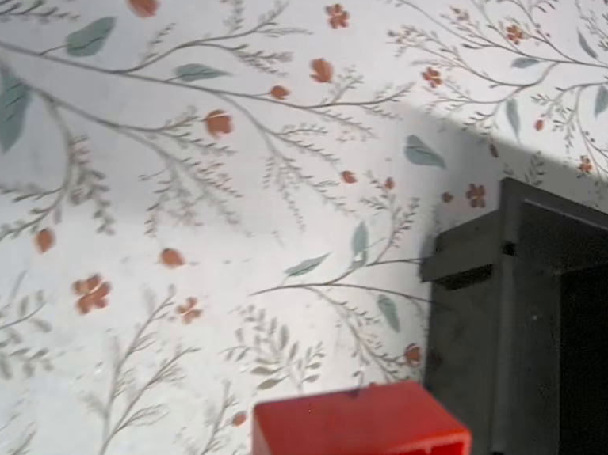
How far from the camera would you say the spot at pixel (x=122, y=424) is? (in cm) I'd estimate 25.2 cm.
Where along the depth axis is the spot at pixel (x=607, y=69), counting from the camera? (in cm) Approximately 41.6 cm.
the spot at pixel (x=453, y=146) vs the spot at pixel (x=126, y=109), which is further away The farther one is the spot at pixel (x=453, y=146).
